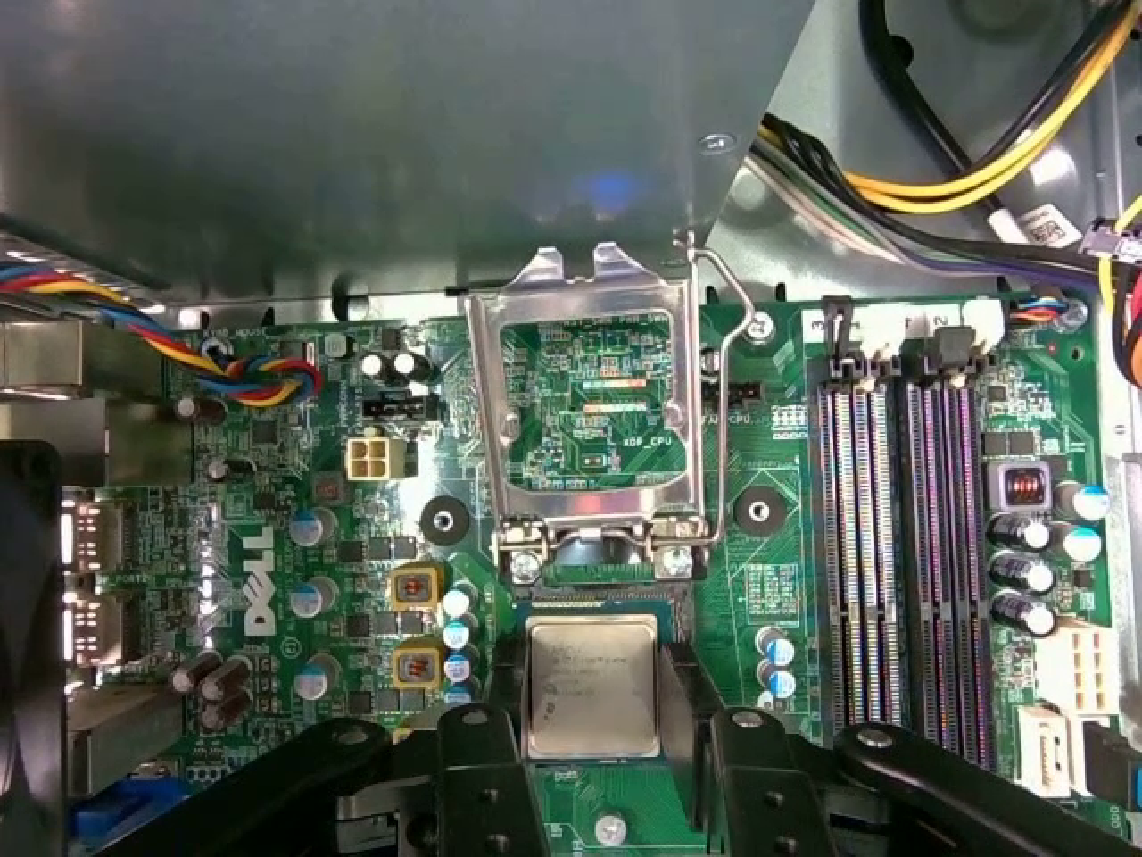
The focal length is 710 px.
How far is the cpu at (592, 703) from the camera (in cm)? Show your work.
Real size ~ 3.3 cm
Edges: (592, 616), (592, 759)
Size in the image = 759 - 616 = 143 px
Depth = focal length * real size / size in the image = 710 * 3.3 / 143 = 16.4 cm
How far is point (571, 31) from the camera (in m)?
0.075
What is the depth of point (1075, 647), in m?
0.154
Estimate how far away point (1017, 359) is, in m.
0.167
